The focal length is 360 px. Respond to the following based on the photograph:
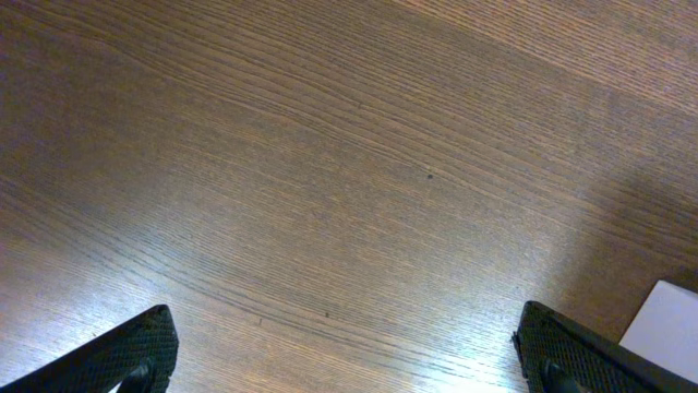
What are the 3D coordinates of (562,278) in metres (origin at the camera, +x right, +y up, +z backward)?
(0.170, -0.065, -0.282)

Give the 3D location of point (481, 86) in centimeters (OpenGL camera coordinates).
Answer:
(9.5, 8.0, -25.5)

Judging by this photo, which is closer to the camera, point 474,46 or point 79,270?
point 474,46

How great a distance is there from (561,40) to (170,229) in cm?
32.8

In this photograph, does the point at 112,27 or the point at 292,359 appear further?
the point at 292,359

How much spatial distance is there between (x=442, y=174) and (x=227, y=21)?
0.635ft

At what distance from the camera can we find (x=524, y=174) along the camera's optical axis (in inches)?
10.49

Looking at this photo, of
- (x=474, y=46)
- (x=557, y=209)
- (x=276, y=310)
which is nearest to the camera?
(x=474, y=46)

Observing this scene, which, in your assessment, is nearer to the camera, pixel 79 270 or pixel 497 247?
pixel 497 247

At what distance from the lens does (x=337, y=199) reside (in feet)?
0.909

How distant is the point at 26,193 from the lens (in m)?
0.288

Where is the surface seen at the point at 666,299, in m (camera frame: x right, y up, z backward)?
(0.233, -0.075, -0.258)

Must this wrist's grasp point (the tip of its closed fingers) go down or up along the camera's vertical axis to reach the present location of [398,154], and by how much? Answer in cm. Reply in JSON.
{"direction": "up", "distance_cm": 6.6}

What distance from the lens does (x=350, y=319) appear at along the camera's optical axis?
11.71 inches

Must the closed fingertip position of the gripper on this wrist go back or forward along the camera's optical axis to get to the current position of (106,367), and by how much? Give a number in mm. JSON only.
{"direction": "back", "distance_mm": 27}

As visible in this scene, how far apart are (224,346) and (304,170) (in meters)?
0.173

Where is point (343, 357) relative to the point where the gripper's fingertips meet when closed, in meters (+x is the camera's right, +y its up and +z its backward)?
(-0.005, -0.104, -0.210)

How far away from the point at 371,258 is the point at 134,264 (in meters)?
0.200

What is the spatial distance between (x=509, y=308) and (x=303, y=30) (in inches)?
10.62

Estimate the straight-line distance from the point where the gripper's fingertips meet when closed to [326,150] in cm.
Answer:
18.9

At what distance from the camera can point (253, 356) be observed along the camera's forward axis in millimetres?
309

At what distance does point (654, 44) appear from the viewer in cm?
24.4

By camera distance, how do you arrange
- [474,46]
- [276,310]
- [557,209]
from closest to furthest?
[474,46] < [557,209] < [276,310]

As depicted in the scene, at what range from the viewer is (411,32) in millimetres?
250

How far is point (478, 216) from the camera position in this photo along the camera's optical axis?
275 mm

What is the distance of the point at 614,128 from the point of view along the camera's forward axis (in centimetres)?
25.7

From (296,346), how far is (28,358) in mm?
248
